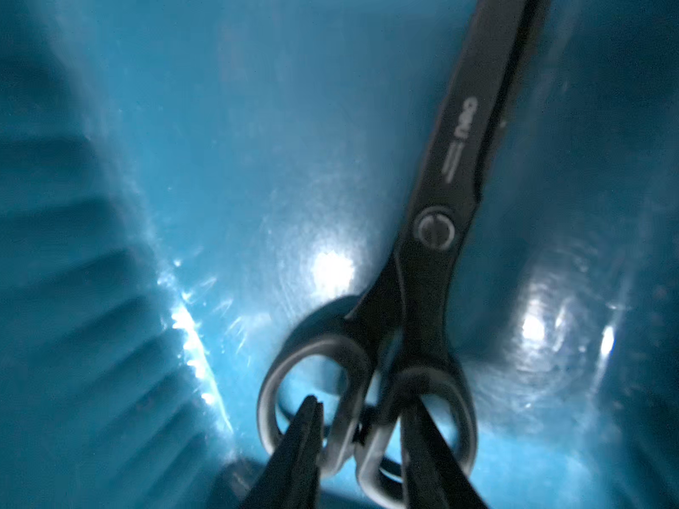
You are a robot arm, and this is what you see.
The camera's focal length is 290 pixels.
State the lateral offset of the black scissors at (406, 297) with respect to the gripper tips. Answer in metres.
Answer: right by 0.016 metres
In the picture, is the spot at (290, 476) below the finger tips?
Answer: yes
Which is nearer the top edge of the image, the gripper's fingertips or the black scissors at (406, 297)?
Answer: the black scissors at (406, 297)
